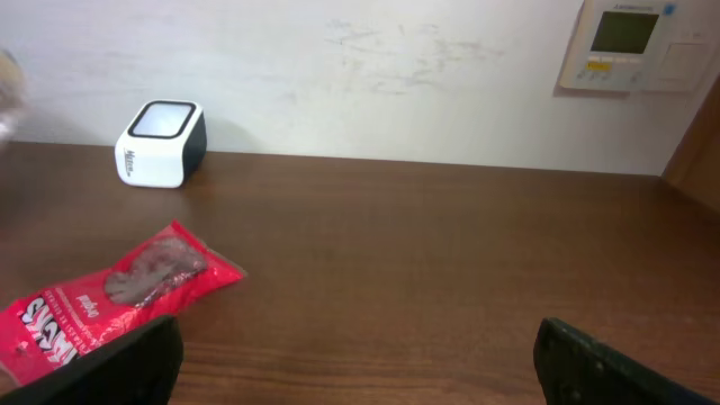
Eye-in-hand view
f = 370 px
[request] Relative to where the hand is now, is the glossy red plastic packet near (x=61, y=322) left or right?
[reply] left
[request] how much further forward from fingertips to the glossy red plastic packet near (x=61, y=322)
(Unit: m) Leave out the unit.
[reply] 0.117
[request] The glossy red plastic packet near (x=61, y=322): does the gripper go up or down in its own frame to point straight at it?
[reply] down
